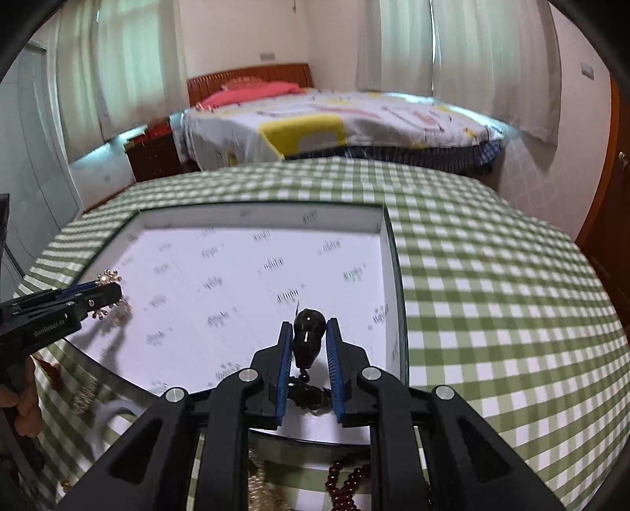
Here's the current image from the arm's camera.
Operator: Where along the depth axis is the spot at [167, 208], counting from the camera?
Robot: The depth is 10.7 in.
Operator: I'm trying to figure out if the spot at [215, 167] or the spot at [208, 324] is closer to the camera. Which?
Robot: The spot at [208, 324], by the look of it.
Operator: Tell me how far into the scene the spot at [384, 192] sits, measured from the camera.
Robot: About 12.1 in from the camera.
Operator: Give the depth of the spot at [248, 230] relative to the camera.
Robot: 10.5 in.
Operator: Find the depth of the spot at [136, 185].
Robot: Roughly 21.5 in from the viewpoint.
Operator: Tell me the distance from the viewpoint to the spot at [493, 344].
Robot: 5.6 in.
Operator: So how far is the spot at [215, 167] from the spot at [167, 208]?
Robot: They're about 29.1 in apart.
